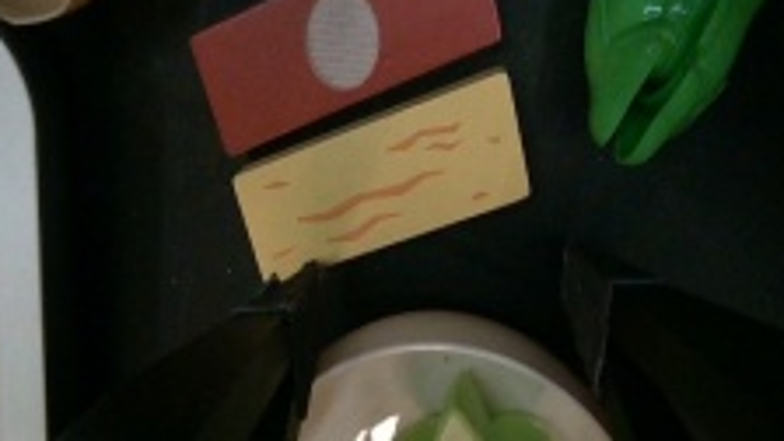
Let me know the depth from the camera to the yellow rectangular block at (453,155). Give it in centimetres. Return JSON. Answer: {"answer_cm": 14.3}
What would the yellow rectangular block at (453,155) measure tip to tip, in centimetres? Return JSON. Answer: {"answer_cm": 7.6}
